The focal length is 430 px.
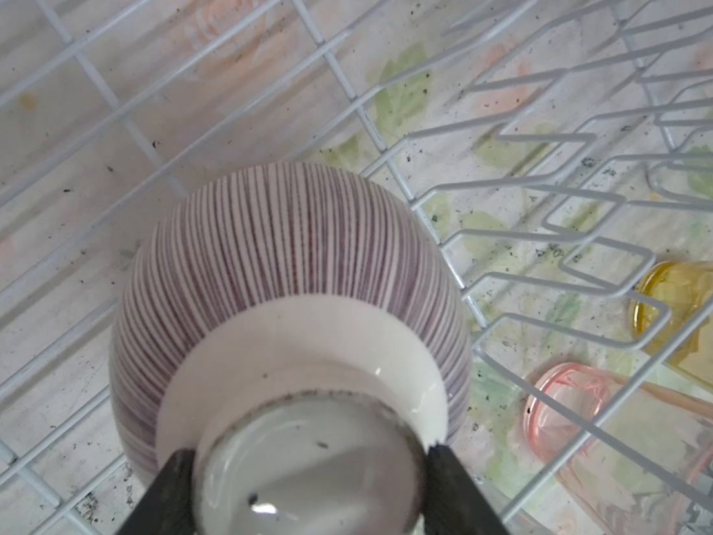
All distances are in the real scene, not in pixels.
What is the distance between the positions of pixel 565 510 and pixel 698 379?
0.11m

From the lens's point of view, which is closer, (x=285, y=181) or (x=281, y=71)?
(x=285, y=181)

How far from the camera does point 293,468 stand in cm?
9.3

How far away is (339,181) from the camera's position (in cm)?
11.3

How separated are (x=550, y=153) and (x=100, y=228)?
0.780 feet

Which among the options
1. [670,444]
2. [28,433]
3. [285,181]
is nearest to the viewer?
[285,181]

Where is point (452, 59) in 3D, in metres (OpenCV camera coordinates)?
(0.049, -0.101, 0.224)

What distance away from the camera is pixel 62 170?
0.17 meters

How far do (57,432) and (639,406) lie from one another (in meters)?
0.26

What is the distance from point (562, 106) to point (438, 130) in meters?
0.08

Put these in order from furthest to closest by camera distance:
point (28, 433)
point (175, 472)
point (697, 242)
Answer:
point (697, 242) > point (28, 433) > point (175, 472)

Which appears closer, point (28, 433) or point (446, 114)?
point (28, 433)

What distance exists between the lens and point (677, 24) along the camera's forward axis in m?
0.28

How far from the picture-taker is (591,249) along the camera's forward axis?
282 mm

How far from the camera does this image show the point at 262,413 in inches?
3.29

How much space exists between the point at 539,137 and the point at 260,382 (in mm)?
223

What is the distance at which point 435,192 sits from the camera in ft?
0.74

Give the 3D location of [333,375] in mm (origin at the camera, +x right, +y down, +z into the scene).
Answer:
(-5, 20, 88)

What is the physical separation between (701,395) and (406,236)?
32.9 cm

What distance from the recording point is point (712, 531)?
0.563ft

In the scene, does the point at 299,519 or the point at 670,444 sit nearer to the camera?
the point at 299,519

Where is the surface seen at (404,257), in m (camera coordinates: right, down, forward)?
(0.011, -0.003, 0.110)

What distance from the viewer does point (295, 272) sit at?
97 millimetres
